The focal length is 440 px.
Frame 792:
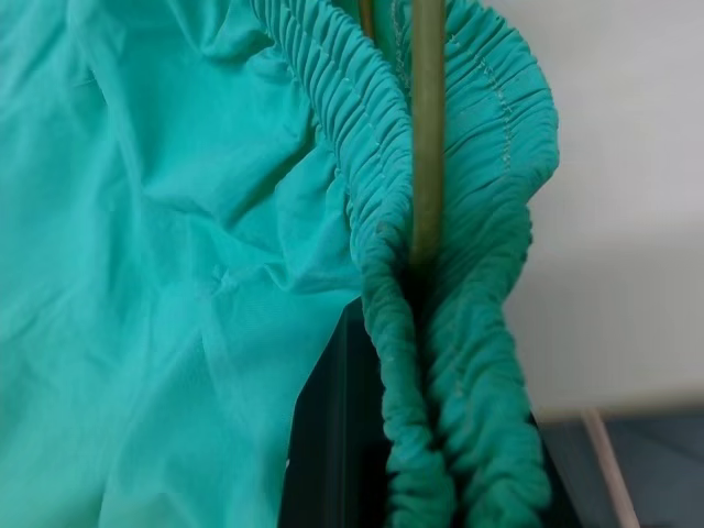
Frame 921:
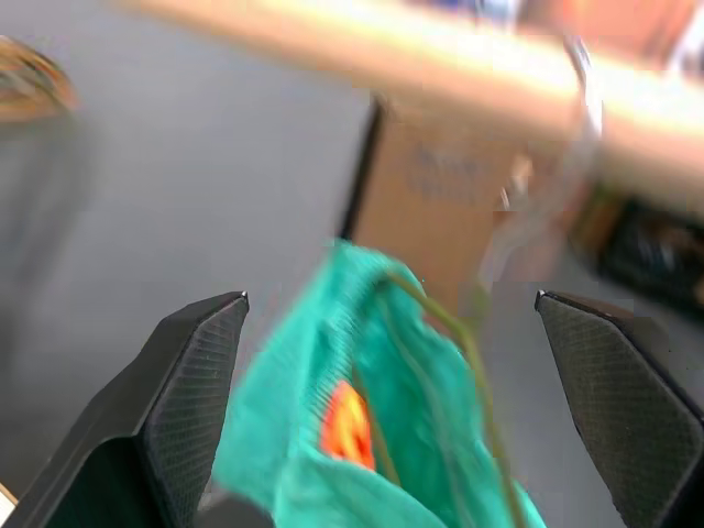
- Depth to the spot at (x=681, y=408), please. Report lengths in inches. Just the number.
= 2.4
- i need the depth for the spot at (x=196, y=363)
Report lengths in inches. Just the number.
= 3.0
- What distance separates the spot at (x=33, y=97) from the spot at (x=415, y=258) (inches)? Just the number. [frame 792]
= 6.8
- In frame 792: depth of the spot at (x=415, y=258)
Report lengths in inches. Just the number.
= 2.6
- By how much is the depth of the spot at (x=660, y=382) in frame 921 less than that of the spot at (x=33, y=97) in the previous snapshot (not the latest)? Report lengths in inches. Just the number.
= 3.8
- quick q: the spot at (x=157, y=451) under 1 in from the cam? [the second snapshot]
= No.
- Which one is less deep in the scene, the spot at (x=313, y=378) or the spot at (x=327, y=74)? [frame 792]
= spot at (x=313, y=378)
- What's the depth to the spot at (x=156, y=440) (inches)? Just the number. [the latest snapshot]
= 2.5
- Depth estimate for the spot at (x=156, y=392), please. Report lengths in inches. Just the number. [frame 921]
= 2.6
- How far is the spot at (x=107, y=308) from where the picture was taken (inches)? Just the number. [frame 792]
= 5.6
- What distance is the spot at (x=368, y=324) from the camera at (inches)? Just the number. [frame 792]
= 2.5
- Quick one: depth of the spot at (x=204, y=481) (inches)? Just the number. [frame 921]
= 3.1
